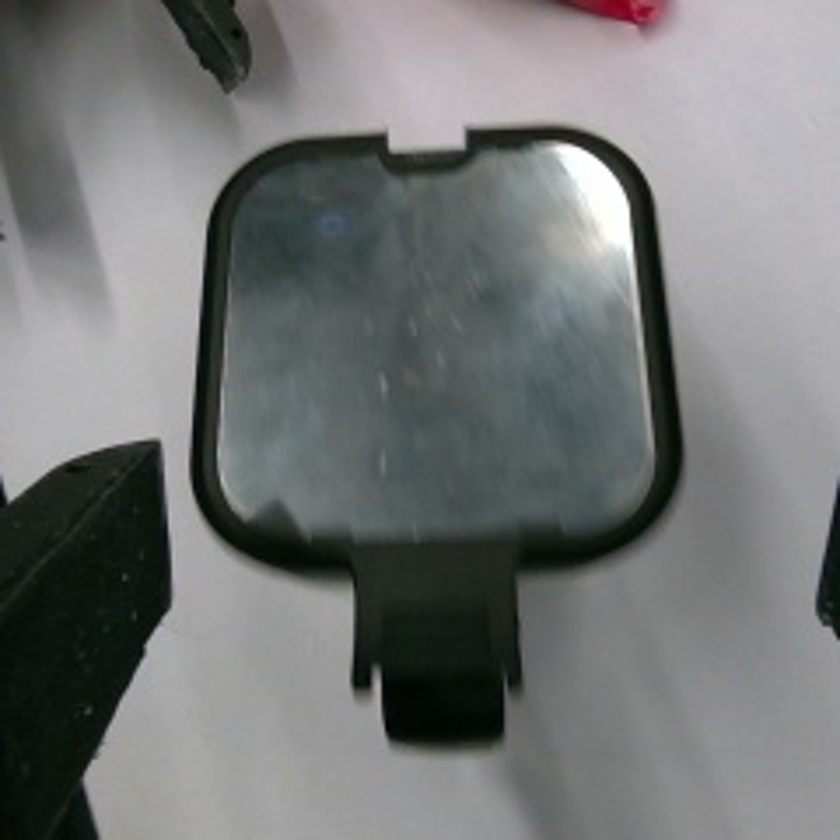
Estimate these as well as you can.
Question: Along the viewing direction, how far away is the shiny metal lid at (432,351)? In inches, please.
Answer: 4.9 inches or so.

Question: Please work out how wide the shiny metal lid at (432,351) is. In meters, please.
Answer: My estimate is 0.077 meters.

